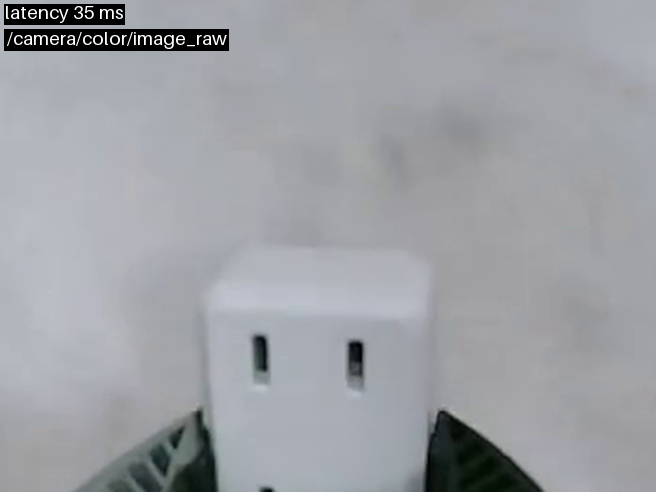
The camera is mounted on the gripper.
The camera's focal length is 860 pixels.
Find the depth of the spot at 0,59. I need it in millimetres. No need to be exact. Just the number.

115

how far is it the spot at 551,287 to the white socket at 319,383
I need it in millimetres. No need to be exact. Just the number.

41

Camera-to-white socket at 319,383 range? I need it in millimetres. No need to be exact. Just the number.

106

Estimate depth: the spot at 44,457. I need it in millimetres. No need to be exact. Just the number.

137

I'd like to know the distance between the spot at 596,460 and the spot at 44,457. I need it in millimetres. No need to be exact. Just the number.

88

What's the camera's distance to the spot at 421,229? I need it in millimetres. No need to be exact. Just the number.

124

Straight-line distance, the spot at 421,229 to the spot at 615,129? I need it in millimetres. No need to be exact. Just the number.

29

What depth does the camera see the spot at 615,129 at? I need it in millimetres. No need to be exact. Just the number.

119

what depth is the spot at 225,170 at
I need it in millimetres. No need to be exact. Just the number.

121

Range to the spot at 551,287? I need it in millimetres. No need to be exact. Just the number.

127

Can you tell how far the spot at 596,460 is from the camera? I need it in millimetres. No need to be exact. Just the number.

137

